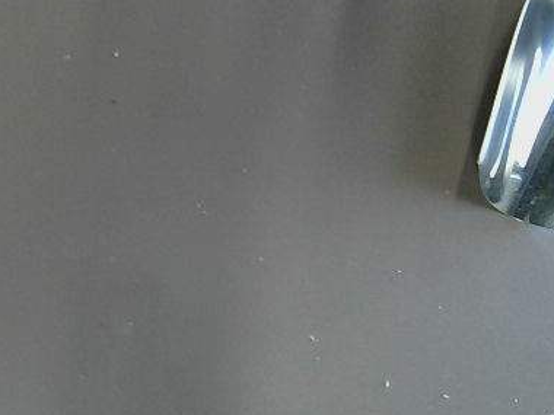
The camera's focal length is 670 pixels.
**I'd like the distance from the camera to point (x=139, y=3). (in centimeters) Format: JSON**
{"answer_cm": 33.0}

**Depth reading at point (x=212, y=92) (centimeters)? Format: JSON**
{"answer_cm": 33.0}

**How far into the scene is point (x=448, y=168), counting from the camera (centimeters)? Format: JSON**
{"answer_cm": 32.9}

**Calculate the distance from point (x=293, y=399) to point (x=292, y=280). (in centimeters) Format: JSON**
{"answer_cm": 5.9}

